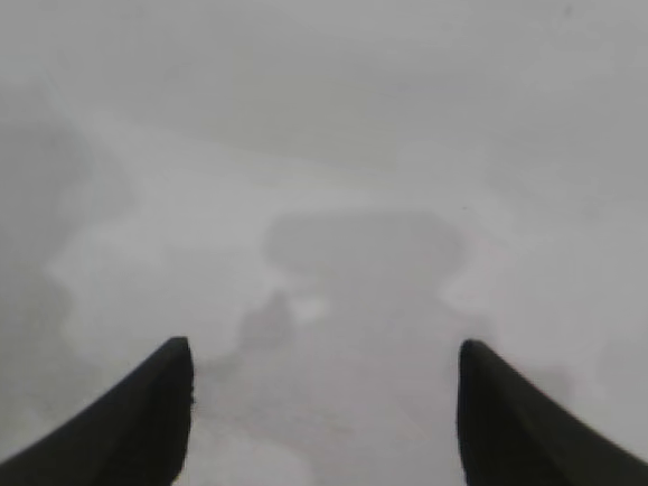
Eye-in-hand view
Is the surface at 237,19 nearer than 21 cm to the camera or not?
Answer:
no
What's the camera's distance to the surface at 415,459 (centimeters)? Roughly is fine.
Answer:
26
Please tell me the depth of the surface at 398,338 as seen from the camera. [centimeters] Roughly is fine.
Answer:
27
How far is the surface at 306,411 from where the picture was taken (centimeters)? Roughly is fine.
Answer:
27
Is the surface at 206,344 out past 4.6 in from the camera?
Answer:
yes
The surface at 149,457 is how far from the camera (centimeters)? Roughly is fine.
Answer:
10
